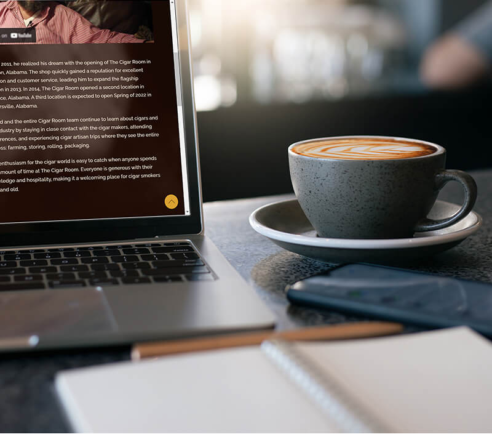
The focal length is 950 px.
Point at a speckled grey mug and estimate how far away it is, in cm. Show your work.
Position in the image: (373, 186)
Opposite edges: (292, 180), (475, 193)
Apparent size = √((475 - 292)² + (193 - 180)²) = 183 px
Actual size ≈ 11.7 cm
Distance from the camera = focal length × actual size / apparent size = 950 × 11.7 / 183 = 60.7 cm
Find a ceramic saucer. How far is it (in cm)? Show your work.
Position in the image: (358, 250)
Opposite edges: (253, 228), (471, 234)
Apparent size = √((471 - 253)² + (234 - 228)²) = 218 px
Actual size ≈ 13.7 cm
Distance from the camera = focal length × actual size / apparent size = 950 × 13.7 / 218 = 59.7 cm
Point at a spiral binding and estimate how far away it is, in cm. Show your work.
Position in the image: (321, 389)
Opposite edges: (264, 341), (384, 431)
Apparent size = √((384 - 264)² + (431 - 341)²) = 150 px
Actual size ≈ 6.9 cm
Distance from the camera = focal length × actual size / apparent size = 950 × 6.9 / 150 = 43.7 cm
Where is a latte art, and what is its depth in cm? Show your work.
Position in the image: (364, 149)
Opposite edges: (291, 148), (436, 149)
Apparent size = √((436 - 291)² + (149 - 148)²) = 145 px
Actual size ≈ 9.9 cm
Distance from the camera = focal length × actual size / apparent size = 950 × 9.9 / 145 = 64.9 cm
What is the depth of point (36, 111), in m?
0.655
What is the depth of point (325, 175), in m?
0.606
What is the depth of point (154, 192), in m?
0.666
